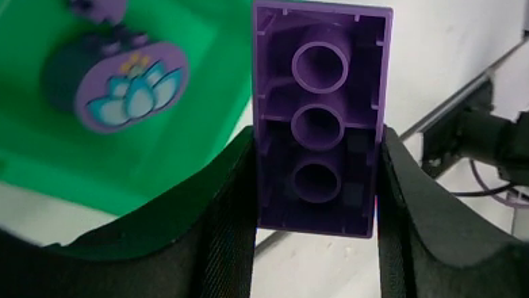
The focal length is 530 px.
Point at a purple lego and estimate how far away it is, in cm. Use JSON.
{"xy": [319, 54], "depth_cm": 12.7}
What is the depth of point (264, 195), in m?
0.135
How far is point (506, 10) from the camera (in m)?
0.767
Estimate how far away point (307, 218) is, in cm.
13.7
